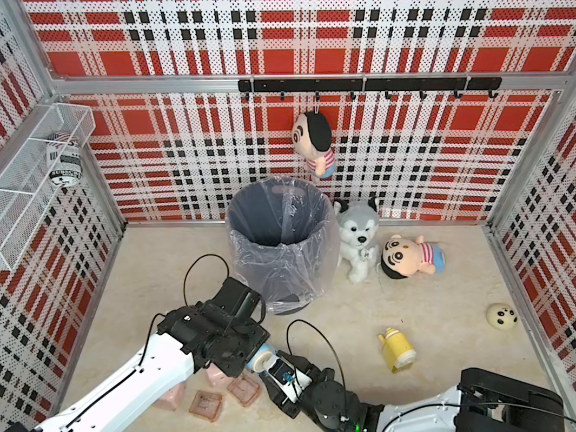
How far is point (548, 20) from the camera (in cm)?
83.3
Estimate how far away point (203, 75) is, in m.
0.914
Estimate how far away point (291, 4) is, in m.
0.800
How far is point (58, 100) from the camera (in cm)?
91.7
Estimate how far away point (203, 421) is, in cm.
85.3
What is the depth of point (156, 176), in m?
1.151
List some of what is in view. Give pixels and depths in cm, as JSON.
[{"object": "pink sharpener", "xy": [171, 399], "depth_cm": 82.4}, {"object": "grey bin with plastic liner", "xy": [283, 233], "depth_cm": 99.0}, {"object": "translucent pink sharpener tray", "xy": [207, 406], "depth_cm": 87.9}, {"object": "yellow pencil sharpener", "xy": [399, 352], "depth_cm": 88.5}, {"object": "pink sharpener near bin", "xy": [219, 379], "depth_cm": 86.1}, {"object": "hanging cartoon boy doll", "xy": [313, 134], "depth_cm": 92.5}]
